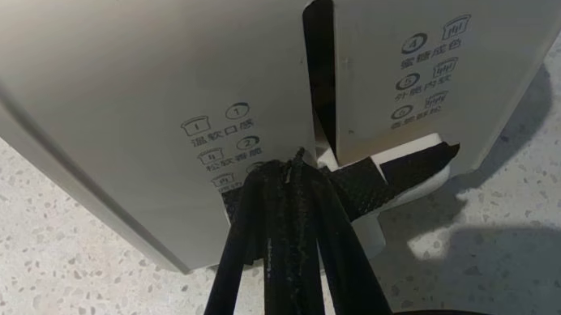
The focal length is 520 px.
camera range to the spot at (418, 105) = 11.3 cm
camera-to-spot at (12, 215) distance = 23.7 cm
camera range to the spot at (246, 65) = 8.7 cm
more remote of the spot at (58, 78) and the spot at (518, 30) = The spot at (518, 30)
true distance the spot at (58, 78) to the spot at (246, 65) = 3.0 cm
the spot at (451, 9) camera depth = 9.0 cm
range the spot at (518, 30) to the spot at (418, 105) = 2.2 cm
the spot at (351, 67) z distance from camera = 9.5 cm
